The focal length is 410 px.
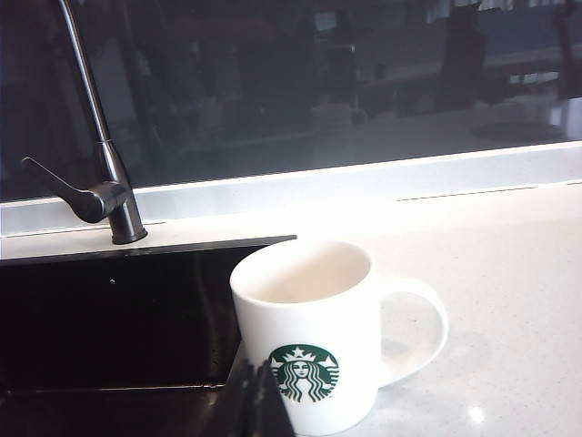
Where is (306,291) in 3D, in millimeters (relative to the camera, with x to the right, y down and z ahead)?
(7, 51, 280)

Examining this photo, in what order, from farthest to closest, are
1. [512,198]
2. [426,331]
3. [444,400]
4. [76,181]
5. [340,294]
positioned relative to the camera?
[76,181]
[512,198]
[426,331]
[444,400]
[340,294]

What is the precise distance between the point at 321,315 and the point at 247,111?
0.461 meters

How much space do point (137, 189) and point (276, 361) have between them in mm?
508

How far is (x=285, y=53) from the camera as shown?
0.580 m

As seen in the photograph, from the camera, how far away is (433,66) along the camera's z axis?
1.876 feet

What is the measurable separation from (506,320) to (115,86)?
0.580 metres

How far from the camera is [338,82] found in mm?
589

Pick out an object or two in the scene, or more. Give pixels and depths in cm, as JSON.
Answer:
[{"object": "mug", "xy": [309, 332], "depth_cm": 20.8}, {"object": "sink", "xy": [110, 319], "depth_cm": 48.4}]

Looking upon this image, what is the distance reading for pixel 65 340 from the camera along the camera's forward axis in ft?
1.543

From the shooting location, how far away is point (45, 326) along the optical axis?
0.491 meters

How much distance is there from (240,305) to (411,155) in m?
0.464

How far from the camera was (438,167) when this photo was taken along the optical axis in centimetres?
58.9

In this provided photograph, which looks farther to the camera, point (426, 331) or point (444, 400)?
point (426, 331)

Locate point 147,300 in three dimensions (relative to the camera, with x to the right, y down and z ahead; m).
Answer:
(-0.175, 0.099, 0.490)

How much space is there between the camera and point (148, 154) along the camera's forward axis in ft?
2.104

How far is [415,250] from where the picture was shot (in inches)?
17.67

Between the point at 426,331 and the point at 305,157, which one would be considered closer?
the point at 426,331
